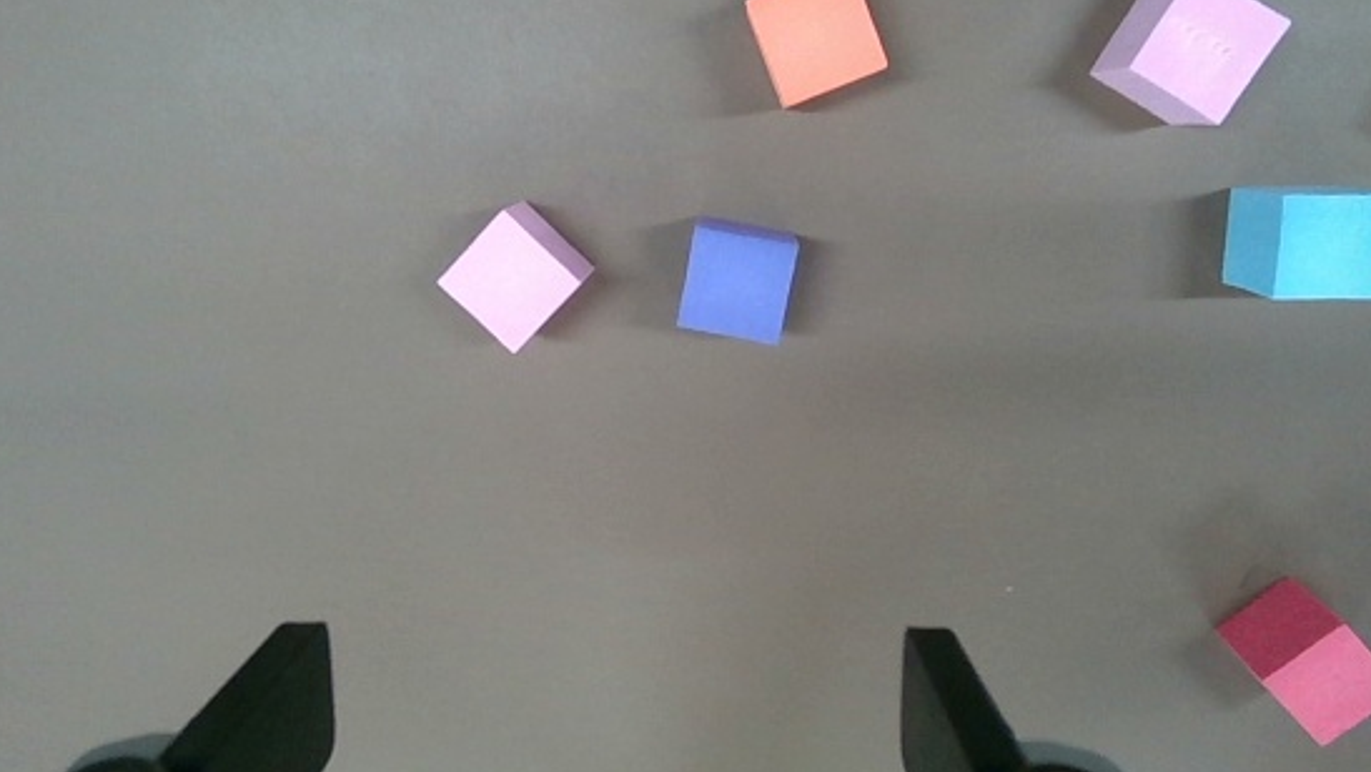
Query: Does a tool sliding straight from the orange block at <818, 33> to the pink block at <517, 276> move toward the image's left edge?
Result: yes
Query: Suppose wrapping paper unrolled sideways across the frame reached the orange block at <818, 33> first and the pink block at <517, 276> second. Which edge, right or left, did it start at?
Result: right
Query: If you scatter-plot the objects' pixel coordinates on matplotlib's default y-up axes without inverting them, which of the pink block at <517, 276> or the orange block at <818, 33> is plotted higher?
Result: the pink block
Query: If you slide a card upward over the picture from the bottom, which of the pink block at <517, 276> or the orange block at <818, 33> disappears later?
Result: the orange block
